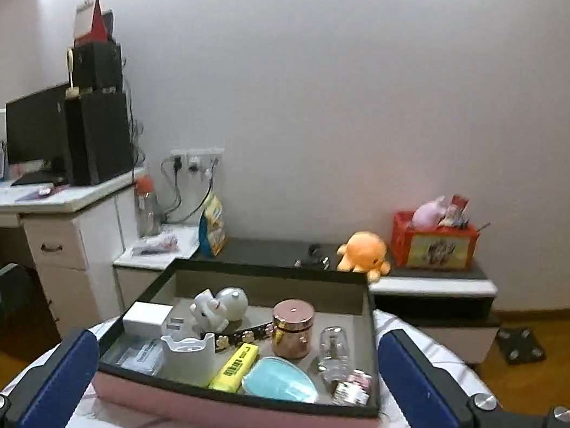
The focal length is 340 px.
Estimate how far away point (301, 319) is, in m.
0.340
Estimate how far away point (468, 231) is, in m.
1.031
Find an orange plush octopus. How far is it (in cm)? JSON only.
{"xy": [364, 253], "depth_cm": 107.5}
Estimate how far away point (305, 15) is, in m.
1.069
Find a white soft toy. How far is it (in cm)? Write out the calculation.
Location: (207, 309)
Edge pixels: (197, 294), (220, 331)
Size in pixels = sqrt((220 - 197)**2 + (331 - 294)**2) = 44 px
Actual size ~ 5.2 cm
Depth = focal length * actual size / size in pixels = 340 * 5.2 / 44 = 40.2 cm
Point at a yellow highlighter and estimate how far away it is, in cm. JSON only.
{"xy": [229, 378], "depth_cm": 31.0}
